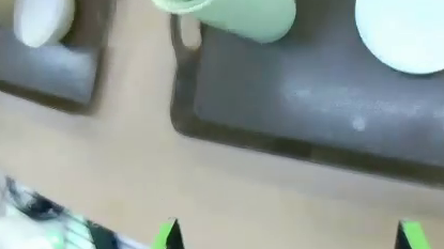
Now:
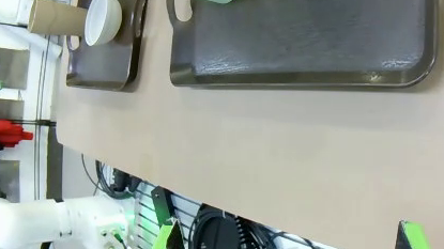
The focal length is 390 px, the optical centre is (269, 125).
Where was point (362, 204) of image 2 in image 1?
out of view
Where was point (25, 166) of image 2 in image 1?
out of view
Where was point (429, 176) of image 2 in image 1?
out of view
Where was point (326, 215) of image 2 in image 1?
out of view
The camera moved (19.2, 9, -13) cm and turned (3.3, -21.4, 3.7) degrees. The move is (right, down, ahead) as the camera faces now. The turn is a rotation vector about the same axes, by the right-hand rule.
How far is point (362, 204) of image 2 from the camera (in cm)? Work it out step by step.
Same point in image 1: out of view, so can't triangulate
Estimated depth ≈ 39.5 cm
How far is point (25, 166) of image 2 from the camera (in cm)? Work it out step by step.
Same point in image 1: out of view, so can't triangulate
Estimated depth ≈ 339.8 cm
